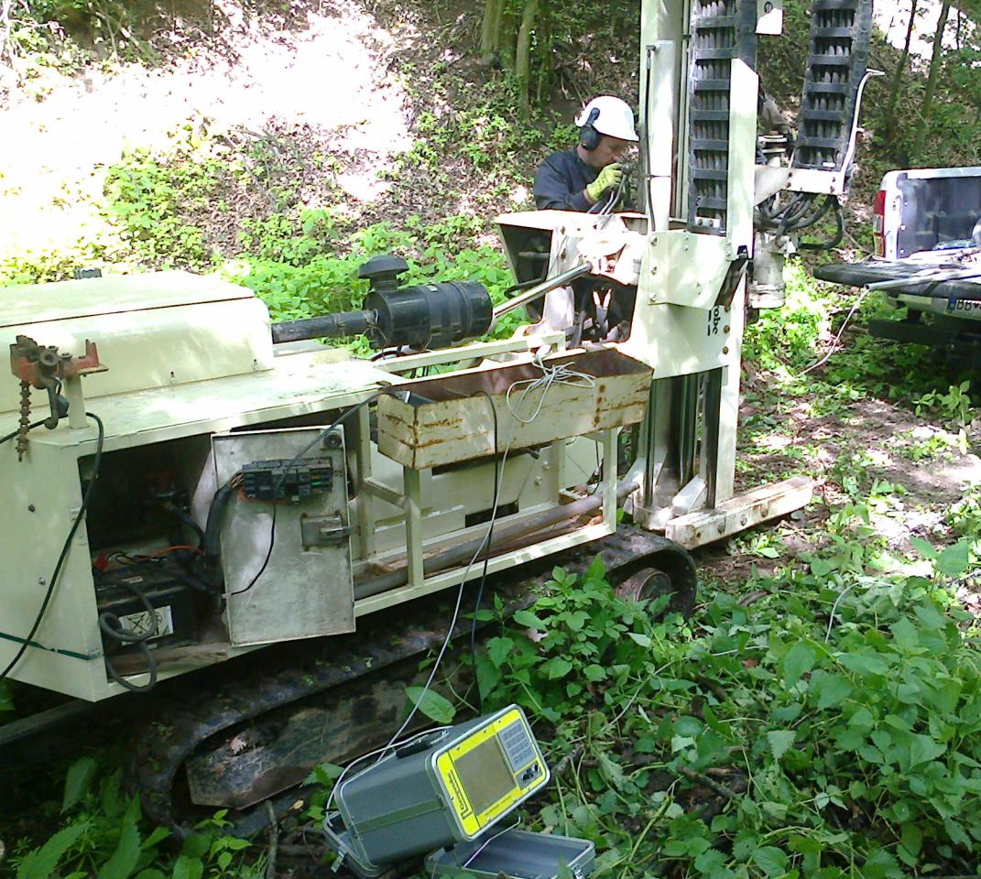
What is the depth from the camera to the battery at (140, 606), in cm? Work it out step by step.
Edge pixels: (98, 613), (195, 596)
Real size across the line of sight ≈ 31.8 cm
Apparent size = sqrt((195 - 98)^2 + (613 - 596)^2) = 98 px
Focal length ≈ 1110 px
Distance from the camera = focal length * real size / apparent size = 1110 * 31.8 / 98 = 360.2 cm
